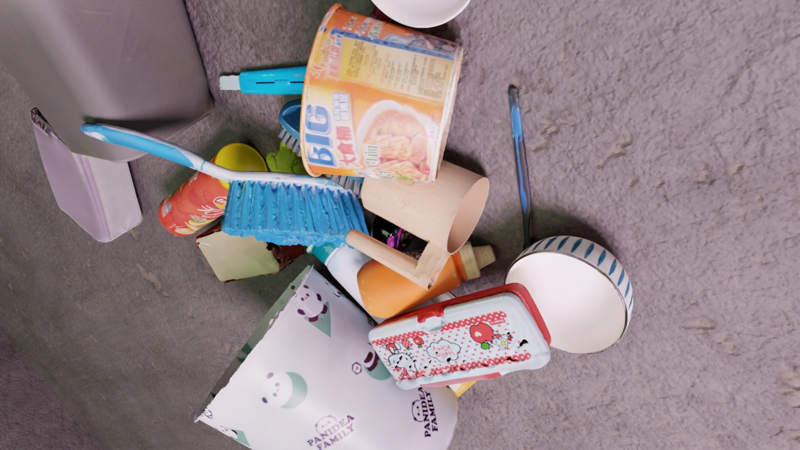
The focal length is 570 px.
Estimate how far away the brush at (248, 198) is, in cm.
63.0
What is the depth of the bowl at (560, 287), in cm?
54.6
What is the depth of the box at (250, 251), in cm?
81.5
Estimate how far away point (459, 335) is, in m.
0.56
